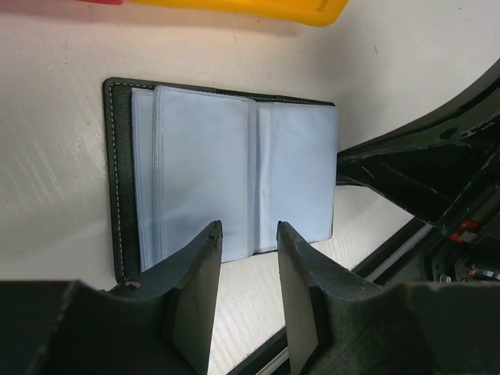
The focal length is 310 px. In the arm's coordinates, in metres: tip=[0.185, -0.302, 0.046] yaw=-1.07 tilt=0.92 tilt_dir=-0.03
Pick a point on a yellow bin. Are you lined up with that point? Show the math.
Yellow bin: at (309, 12)
Going straight down, the gripper lands at: (218, 216)
Offset right in the image: about 0.047 m
Offset up in the image: about 0.113 m
Image right, in the arm's axes = (cos(yaw), sin(yaw)) = (cos(-1.07), sin(-1.07)) = (0.480, -0.877)
Image up, in the arm's axes = (-sin(yaw), cos(yaw)) = (0.877, 0.480)
Move = offset right * image right + offset up * image up = 0.047 * (0.480, -0.877) + 0.113 * (0.877, 0.480) = (0.122, 0.013) m
Goal = tip + move = (0.185, -0.302) + (0.122, 0.013) = (0.307, -0.289) m
Length of the move = sqrt(0.122^2 + 0.013^2) = 0.123 m
Lined up (within 0.02 m)? 0.123 >= 0.02, so no
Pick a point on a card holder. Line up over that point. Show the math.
Card holder: at (117, 89)
Going straight down, the gripper lands at: (218, 216)
Offset right in the image: about -0.049 m
Offset up in the image: about 0.067 m
Image right, in the arm's axes = (cos(yaw), sin(yaw)) = (cos(-1.07), sin(-1.07)) = (0.480, -0.877)
Image up, in the arm's axes = (-sin(yaw), cos(yaw)) = (0.877, 0.480)
Move = offset right * image right + offset up * image up = -0.049 * (0.480, -0.877) + 0.067 * (0.877, 0.480) = (0.035, 0.075) m
Goal = tip + move = (0.185, -0.302) + (0.035, 0.075) = (0.220, -0.227) m
Length of the move = sqrt(0.035^2 + 0.075^2) = 0.083 m
Lined up before moving (within 0.02 m)? 0.083 >= 0.02, so no
